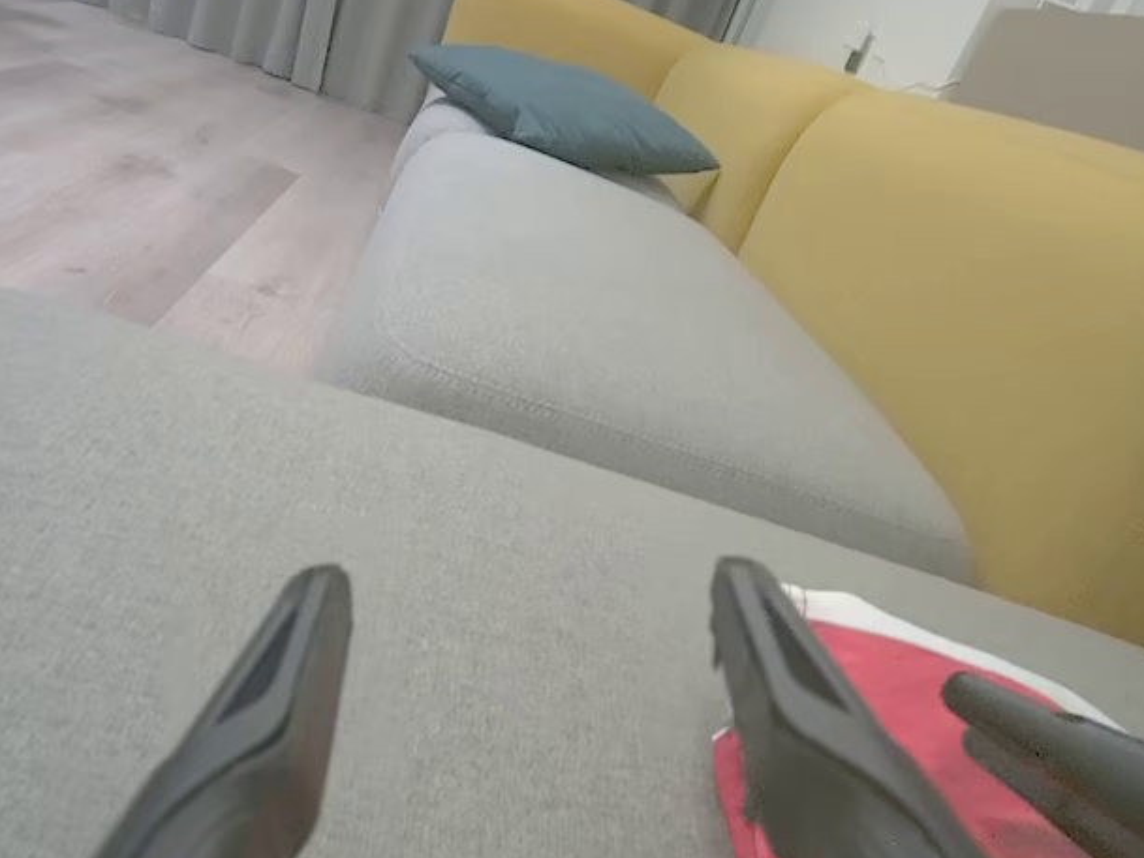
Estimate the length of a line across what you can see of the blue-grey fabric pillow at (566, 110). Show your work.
True size ≈ 64.1 cm
Edge pixels: (413, 53), (715, 167)
Size in pixels = √((715 - 413)² + (167 - 53)²) = 323 px
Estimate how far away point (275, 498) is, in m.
0.355
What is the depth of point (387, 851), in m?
0.237
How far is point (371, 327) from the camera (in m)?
0.703
